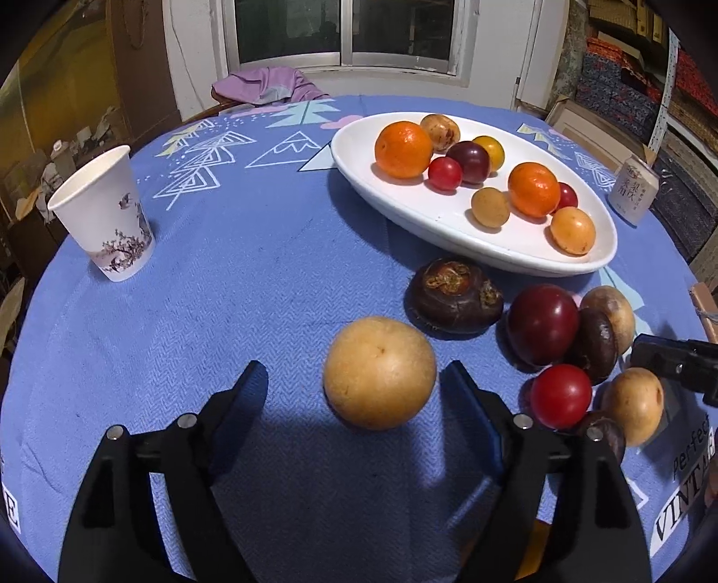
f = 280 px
Give me the signed offset of the dark red plum from the camera along each of the axes x right, y up, z backward, in cm.

(8.4, -1.3, -10.1)

